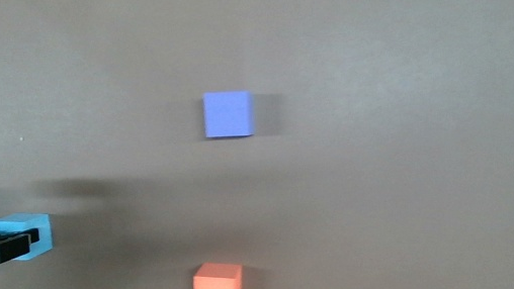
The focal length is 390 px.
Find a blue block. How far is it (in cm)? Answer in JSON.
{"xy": [229, 108], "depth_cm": 52.8}
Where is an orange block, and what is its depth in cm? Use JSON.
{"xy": [218, 280], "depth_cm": 58.3}
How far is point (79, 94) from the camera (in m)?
0.606
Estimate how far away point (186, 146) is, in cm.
60.7
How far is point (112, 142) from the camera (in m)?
0.617
